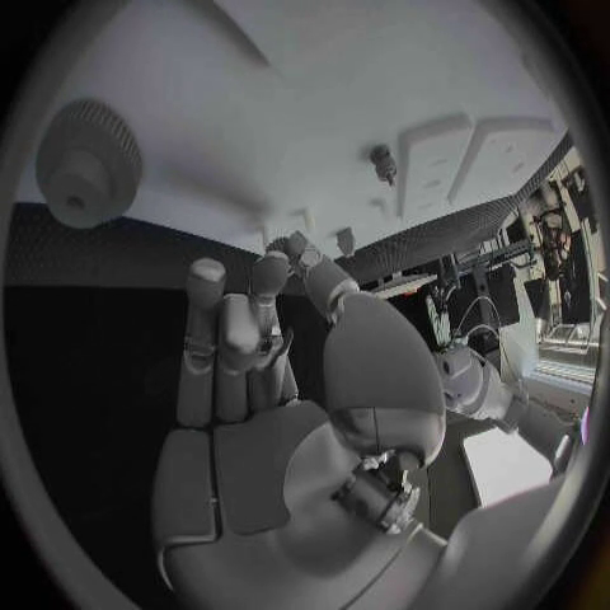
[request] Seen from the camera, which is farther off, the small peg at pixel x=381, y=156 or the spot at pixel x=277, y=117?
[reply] The small peg at pixel x=381, y=156
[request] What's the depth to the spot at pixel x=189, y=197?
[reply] About 88 millimeters
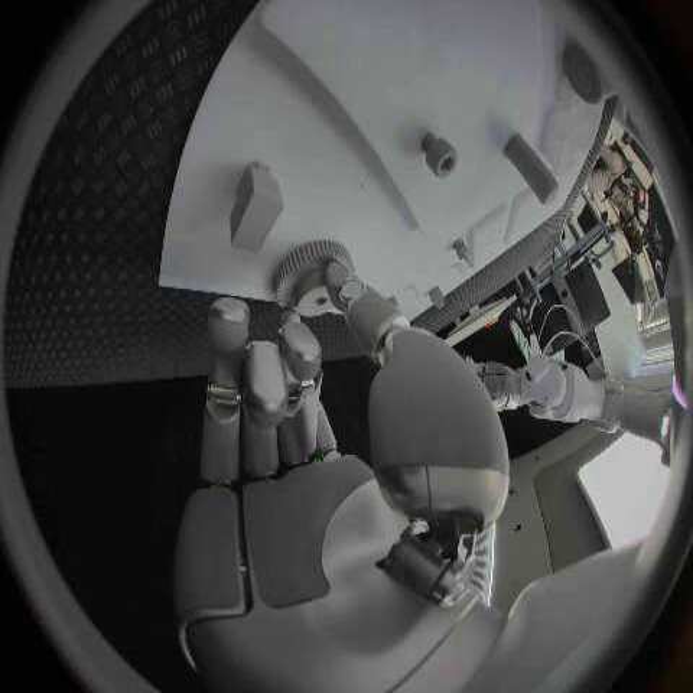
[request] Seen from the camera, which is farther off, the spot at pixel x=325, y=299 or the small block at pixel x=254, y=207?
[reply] The spot at pixel x=325, y=299
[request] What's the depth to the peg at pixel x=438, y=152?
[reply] About 59 millimeters
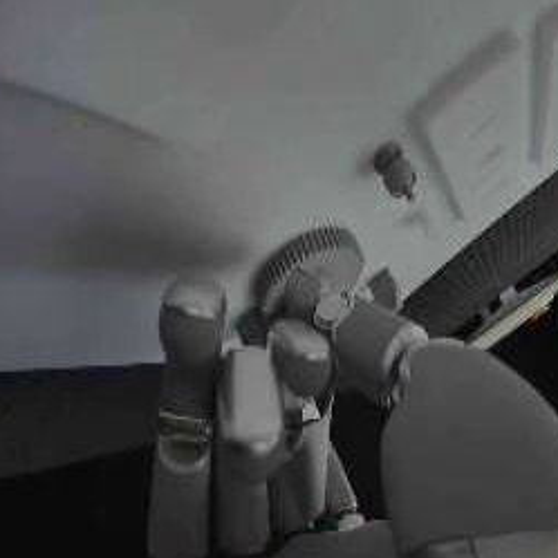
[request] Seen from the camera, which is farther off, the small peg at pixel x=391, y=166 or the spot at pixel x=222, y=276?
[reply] The spot at pixel x=222, y=276
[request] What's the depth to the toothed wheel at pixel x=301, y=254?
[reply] About 137 millimeters
